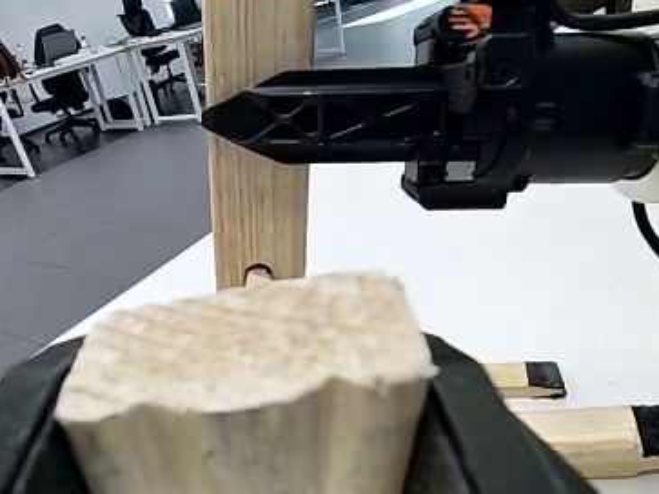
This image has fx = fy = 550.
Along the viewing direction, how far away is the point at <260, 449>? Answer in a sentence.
From the viewpoint of this photo, the point at <260, 449> is 2.4 in away.
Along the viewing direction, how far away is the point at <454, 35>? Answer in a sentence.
From the viewpoint of this photo, the point at <454, 35> is 7.3 in away.
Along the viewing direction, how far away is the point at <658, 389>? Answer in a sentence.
From the viewpoint of this photo, the point at <658, 389> is 13.3 in away.
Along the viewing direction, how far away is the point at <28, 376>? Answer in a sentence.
From the viewpoint of this photo, the point at <28, 376> is 2.7 in away.
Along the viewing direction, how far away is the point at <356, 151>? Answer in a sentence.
From the viewpoint of this photo, the point at <356, 151> is 7.5 in away.
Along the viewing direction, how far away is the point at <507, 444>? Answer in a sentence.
From the viewpoint of this photo, the point at <507, 444> is 2.4 in away.
